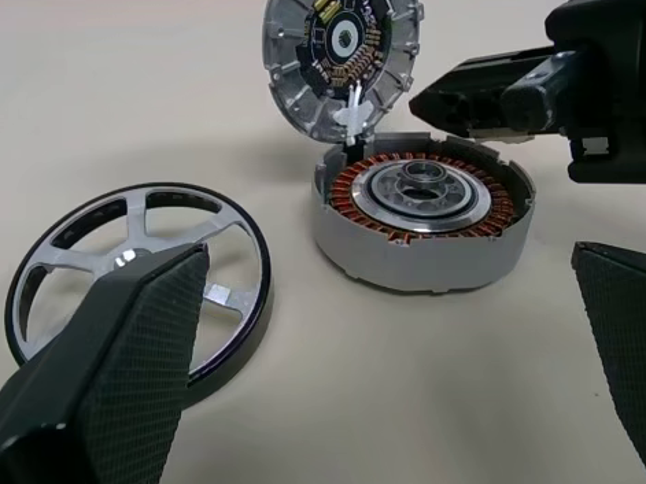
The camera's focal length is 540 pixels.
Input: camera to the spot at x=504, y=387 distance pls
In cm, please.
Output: 17.7 centimeters
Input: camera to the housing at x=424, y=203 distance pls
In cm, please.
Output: 22.0 centimeters
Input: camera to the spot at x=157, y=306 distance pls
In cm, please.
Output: 8.0 centimeters
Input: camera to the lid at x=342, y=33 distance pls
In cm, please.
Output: 23.3 centimeters
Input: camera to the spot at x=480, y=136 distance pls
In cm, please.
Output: 20.7 centimeters
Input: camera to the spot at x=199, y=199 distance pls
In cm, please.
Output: 20.3 centimeters
